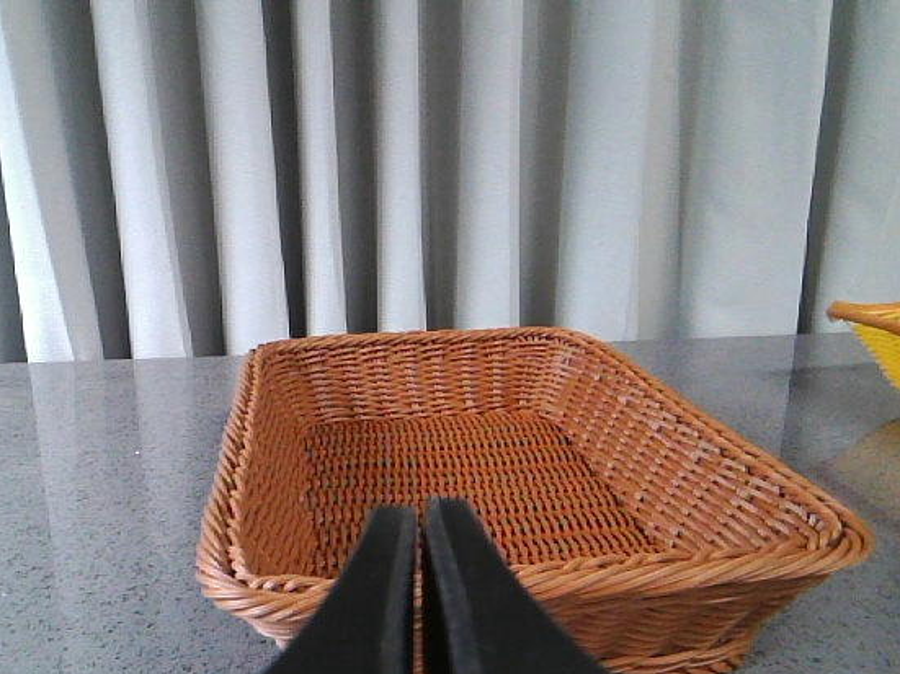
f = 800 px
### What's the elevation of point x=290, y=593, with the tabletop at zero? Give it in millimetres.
67

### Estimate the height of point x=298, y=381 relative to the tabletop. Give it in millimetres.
41

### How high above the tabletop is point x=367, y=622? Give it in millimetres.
154

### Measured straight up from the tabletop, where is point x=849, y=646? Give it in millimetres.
0

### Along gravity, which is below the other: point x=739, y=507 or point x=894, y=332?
point x=739, y=507

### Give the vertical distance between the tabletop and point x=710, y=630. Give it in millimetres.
27

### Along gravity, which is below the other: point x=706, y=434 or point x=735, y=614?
point x=735, y=614

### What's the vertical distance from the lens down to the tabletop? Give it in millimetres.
202

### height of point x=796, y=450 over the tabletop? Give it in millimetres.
0

